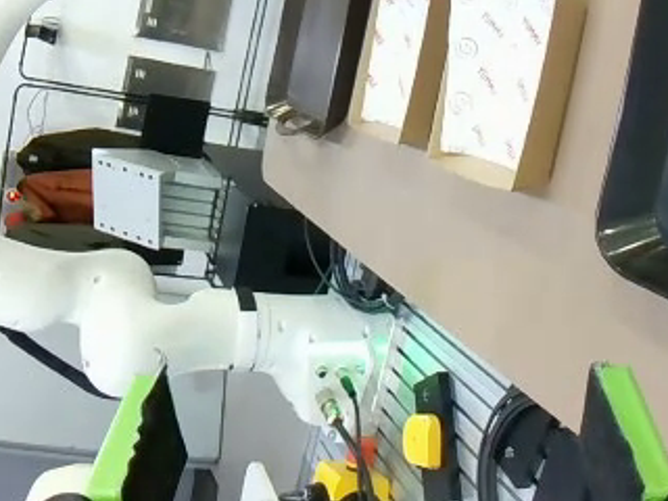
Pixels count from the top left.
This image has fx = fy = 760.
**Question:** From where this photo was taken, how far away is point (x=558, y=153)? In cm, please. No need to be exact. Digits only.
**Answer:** 48

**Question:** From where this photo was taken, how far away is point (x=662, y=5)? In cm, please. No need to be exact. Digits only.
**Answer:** 37

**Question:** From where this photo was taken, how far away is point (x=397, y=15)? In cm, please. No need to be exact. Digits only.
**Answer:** 70

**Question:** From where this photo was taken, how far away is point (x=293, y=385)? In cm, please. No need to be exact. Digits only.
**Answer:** 104

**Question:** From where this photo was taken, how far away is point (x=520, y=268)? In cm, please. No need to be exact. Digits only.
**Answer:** 51

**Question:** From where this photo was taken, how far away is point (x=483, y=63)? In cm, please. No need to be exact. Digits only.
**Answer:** 55

